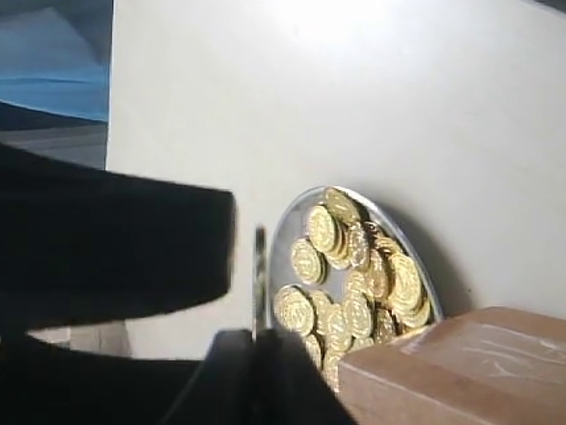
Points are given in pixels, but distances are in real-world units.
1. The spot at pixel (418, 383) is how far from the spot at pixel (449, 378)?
I'd say 1.2 centimeters.
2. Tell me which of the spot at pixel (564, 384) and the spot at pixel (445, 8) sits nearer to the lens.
It looks like the spot at pixel (564, 384) is nearer.
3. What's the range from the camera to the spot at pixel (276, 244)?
Approximately 53.1 centimeters.
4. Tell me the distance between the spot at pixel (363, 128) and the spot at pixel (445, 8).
9.8 centimeters or so.
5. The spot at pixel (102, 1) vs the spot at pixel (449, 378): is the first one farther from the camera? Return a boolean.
true
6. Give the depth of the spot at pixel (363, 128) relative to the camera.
The camera is 43.2 centimeters from the spot at pixel (363, 128).
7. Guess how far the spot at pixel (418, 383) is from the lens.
It's 26.4 centimeters away.
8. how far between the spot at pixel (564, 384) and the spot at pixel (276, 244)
roughly 30.7 centimeters
